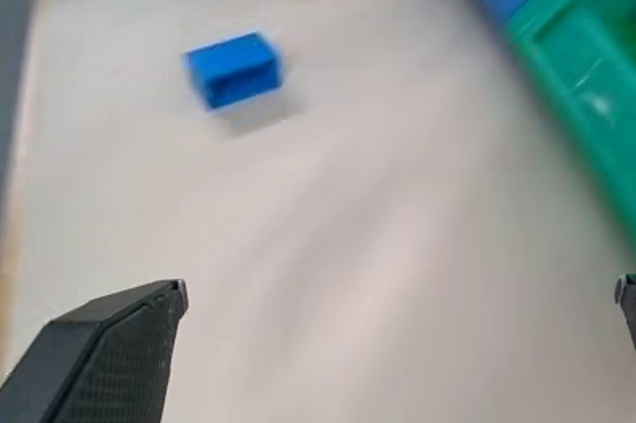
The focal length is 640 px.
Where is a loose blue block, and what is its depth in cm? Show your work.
Position in the image: (233, 71)
Edge pixels: (226, 40), (246, 99)
Size in the image = √((246 - 226)² + (99 - 40)²) = 62 px
Real size ≈ 2.4 cm
Depth = focal length · real size / size in the image = 640 · 2.4 / 62 = 24.8 cm
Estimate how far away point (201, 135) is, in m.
0.252
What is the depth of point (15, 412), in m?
0.061
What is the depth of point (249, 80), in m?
0.257
